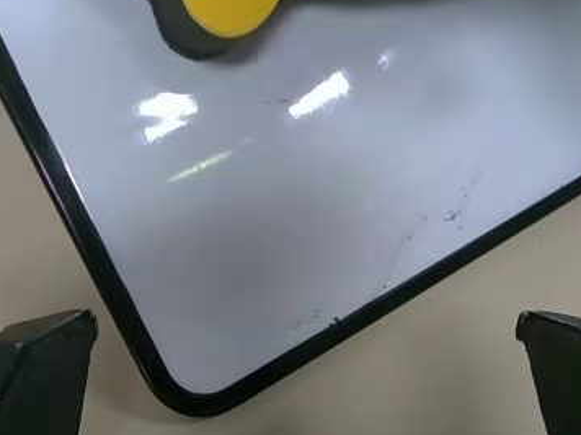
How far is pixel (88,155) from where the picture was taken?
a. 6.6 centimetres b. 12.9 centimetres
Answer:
b
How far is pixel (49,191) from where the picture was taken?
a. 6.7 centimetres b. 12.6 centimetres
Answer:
b
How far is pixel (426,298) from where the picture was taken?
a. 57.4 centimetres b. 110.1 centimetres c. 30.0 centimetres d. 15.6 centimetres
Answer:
d
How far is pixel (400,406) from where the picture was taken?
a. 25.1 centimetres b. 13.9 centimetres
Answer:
b
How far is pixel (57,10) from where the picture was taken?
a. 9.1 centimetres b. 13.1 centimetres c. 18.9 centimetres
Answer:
b
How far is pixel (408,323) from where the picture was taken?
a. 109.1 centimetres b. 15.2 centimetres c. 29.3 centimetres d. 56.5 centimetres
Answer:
b
